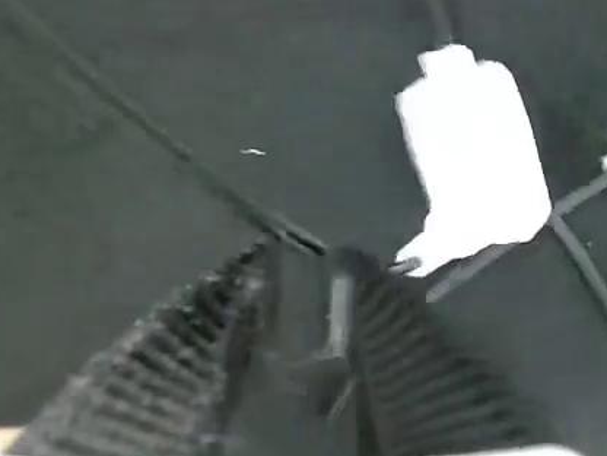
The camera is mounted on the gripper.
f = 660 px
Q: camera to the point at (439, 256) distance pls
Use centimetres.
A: 21.9
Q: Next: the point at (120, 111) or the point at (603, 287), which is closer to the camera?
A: point at (120, 111)
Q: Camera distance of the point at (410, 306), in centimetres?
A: 11.1
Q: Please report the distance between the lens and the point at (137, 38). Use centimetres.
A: 18.3
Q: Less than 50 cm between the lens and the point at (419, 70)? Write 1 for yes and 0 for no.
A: 1
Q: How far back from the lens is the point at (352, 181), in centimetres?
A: 20.7
